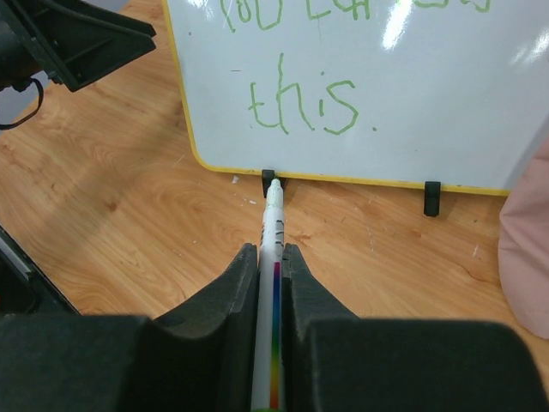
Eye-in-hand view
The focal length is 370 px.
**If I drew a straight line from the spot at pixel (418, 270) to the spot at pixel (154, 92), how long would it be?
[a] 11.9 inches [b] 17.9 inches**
b

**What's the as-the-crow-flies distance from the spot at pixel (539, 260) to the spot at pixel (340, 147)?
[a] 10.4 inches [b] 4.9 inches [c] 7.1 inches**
c

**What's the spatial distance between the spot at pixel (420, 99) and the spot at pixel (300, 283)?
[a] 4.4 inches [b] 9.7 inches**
b

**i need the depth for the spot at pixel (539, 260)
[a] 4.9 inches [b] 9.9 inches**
b

